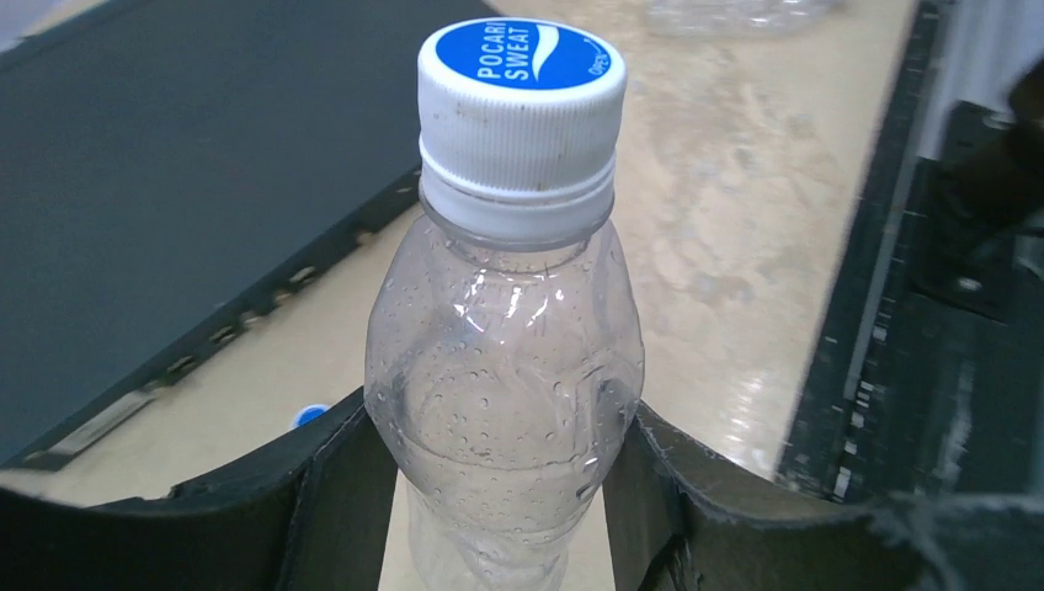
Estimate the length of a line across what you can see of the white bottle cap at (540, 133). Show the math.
Physical size ≈ 2.7 cm
Endpoints: (421, 133), (618, 133)
Apparent size = 618 - 421 = 197 px
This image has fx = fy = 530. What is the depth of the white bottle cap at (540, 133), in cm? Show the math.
Distance = focal length * physical size / apparent size = 530 * 2.7 / 197 = 7.3 cm
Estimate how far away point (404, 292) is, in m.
0.093
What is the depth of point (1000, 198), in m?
0.382
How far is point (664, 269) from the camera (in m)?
0.402
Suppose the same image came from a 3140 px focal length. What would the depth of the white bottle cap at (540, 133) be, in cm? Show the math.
Distance = focal length * physical size / apparent size = 3140 * 2.7 / 197 = 43.0 cm
